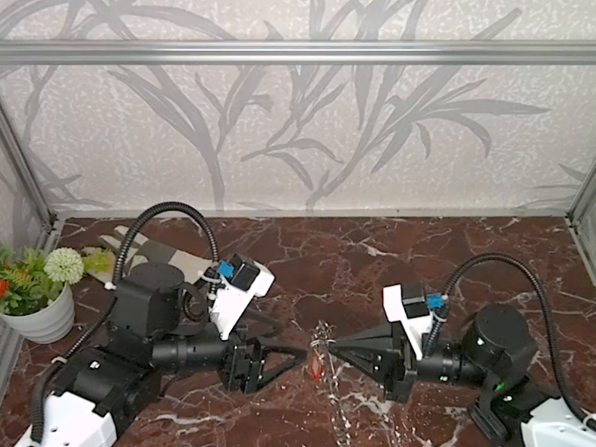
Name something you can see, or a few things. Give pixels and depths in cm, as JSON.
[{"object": "artificial green plant with flowers", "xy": [23, 280], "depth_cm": 88.4}, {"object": "white ribbed plant pot", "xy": [47, 325], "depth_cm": 97.4}]
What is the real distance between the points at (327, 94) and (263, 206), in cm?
30.9
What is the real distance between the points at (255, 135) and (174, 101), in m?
0.17
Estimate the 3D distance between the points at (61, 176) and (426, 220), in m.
0.80
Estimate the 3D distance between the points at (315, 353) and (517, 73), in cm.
69.3
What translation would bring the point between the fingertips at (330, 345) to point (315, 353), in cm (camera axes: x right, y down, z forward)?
-1.9, 1.1, 0.6
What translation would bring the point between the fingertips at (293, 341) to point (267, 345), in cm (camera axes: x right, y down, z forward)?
-3.0, -0.6, -7.7
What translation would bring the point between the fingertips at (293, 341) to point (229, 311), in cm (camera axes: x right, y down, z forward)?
-7.3, -4.3, -7.2
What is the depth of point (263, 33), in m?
0.97
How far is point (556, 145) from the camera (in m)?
1.16
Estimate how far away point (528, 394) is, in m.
0.64
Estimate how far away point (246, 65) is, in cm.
101.5
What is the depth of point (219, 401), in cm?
95.9
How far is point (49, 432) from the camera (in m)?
0.49
